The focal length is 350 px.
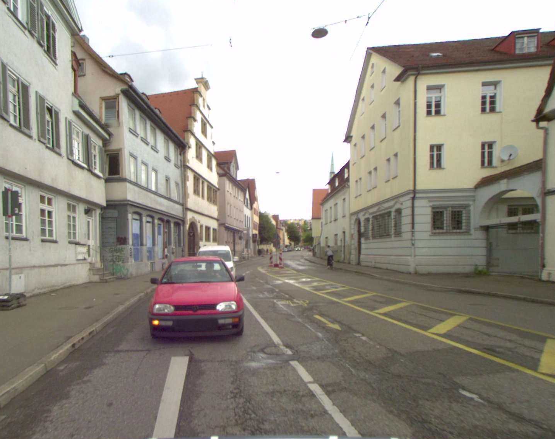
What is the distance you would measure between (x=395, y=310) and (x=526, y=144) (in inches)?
642

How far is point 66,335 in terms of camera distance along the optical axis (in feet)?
19.1

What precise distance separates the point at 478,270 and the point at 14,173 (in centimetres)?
2119

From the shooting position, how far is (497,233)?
68.9 feet

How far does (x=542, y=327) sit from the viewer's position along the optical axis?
25.5ft

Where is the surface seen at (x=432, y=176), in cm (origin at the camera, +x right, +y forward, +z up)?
(788, 2093, 214)

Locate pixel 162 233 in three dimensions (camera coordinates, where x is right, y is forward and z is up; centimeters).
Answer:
(-770, 2236, -93)

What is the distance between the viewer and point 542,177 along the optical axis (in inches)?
668

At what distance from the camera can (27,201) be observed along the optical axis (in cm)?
969

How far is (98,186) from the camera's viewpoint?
601 inches

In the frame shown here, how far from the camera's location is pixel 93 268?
1501cm

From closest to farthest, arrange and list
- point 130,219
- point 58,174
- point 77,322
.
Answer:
point 77,322, point 58,174, point 130,219

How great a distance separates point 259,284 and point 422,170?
1134 cm

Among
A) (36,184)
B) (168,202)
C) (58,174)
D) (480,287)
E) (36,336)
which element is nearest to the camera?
(36,336)

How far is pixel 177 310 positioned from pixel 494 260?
789 inches

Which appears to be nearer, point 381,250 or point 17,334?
point 17,334

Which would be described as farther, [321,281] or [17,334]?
[321,281]

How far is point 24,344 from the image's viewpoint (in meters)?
5.17

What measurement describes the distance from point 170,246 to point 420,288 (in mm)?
15733

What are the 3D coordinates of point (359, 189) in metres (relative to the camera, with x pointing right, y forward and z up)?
(6.15, 30.38, 2.27)

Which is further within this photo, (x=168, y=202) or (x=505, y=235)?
(x=168, y=202)

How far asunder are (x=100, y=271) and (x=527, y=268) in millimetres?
21741

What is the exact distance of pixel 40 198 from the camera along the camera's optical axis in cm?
1072
